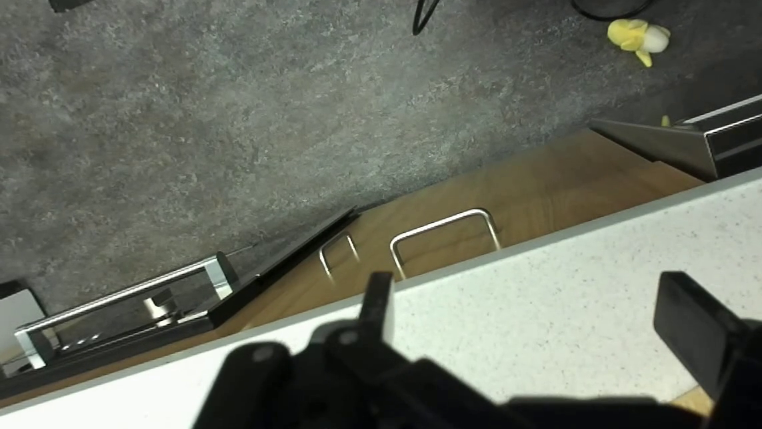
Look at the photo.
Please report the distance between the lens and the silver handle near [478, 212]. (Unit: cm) 47 cm.
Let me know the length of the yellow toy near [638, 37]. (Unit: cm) 12 cm.
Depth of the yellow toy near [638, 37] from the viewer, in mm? 1043 mm.
